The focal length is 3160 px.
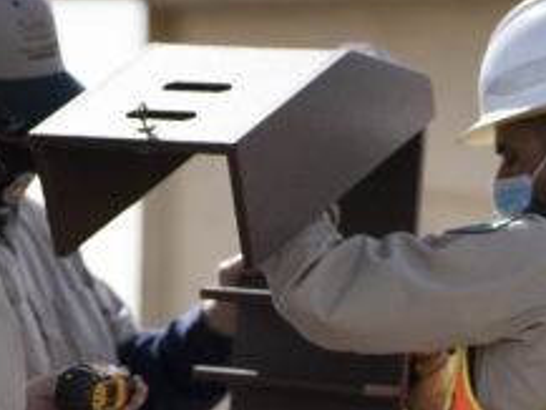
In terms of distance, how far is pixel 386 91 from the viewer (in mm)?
5934

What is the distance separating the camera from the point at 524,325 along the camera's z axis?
16.5ft

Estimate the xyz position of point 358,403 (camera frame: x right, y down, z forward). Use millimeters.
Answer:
(165, 382, 6068)

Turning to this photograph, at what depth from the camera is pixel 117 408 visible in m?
5.34

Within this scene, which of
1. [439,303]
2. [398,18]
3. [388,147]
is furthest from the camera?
[398,18]

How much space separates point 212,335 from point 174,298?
1156 centimetres

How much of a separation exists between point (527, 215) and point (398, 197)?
109 centimetres

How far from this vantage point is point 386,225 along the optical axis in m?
6.39

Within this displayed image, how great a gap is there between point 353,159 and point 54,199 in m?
0.56

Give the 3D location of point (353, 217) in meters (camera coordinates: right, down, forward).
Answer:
(0.16, 0.03, 6.45)

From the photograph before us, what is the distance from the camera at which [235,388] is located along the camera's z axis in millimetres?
6332

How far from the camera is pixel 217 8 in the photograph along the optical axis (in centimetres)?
1885

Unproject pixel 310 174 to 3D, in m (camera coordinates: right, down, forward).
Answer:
(0.06, -0.05, 5.33)

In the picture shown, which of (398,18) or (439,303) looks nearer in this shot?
(439,303)

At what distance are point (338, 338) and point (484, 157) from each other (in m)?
12.6

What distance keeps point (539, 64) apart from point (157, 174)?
3.16 ft

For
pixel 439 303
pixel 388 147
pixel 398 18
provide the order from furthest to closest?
pixel 398 18 > pixel 388 147 > pixel 439 303

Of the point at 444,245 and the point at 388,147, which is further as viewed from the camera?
the point at 388,147

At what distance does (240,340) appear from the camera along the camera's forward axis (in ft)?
20.6

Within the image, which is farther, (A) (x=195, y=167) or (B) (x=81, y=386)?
(A) (x=195, y=167)

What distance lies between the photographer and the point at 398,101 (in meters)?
6.06

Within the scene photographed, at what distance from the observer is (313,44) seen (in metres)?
18.8

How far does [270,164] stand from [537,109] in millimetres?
531
